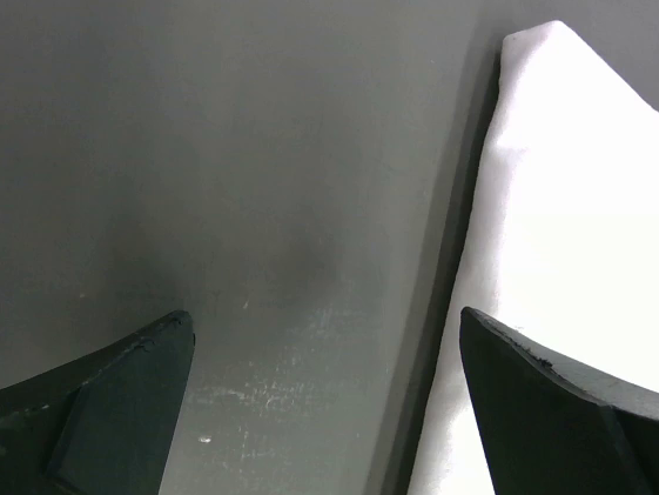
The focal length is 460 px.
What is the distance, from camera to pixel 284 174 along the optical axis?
0.543 feet

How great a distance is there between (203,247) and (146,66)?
0.058 meters

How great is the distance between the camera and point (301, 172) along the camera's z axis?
169 mm

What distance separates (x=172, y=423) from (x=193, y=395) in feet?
0.097

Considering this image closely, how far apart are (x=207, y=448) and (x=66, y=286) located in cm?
7.4

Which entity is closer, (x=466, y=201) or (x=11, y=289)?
(x=11, y=289)

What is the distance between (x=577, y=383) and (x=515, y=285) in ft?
0.345

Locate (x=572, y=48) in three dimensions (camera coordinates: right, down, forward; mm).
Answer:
(103, -84, 196)

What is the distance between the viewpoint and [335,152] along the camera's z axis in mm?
175

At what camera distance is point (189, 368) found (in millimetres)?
145

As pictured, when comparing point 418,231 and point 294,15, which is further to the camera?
point 418,231

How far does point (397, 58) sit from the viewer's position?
0.185 metres

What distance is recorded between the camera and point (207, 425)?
159mm

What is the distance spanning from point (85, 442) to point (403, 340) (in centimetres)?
14.3

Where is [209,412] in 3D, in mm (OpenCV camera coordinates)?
(-42, 58, 159)

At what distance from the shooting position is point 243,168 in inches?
6.21

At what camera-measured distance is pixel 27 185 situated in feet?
0.414

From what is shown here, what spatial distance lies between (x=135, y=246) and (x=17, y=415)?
0.270ft

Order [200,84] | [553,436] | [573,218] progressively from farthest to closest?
1. [573,218]
2. [200,84]
3. [553,436]

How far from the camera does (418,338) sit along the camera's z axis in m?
0.207

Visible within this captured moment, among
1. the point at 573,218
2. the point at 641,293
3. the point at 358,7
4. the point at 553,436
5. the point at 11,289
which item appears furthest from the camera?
the point at 641,293

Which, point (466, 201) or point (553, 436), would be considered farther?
point (466, 201)

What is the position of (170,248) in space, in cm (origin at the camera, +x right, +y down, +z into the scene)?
(-5.1, 0.0, 14.8)
